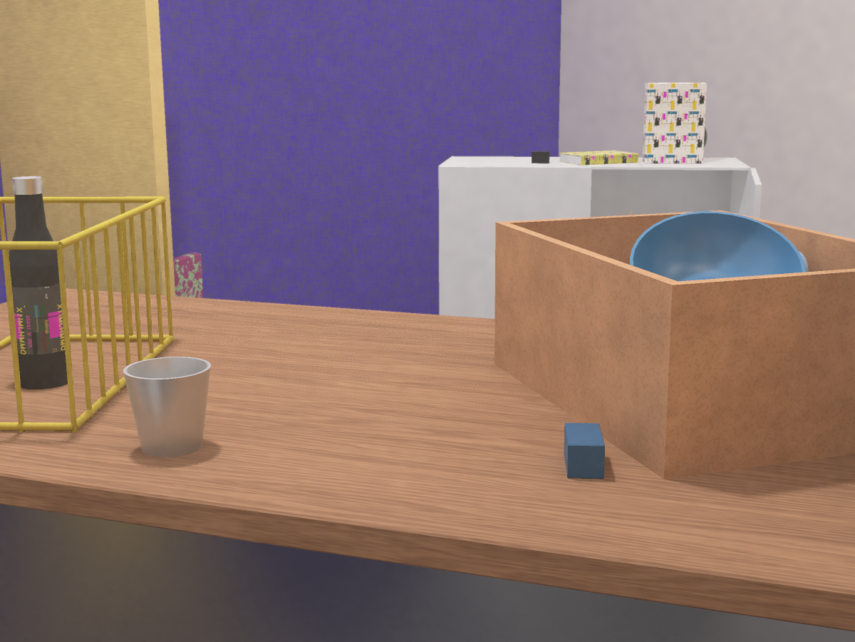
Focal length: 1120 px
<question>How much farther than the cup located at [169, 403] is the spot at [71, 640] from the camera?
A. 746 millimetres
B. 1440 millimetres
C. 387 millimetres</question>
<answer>B</answer>
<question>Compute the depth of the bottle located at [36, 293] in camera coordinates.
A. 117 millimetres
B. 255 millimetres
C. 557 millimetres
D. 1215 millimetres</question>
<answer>D</answer>
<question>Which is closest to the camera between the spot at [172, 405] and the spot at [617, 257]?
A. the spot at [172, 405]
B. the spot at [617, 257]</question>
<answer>A</answer>
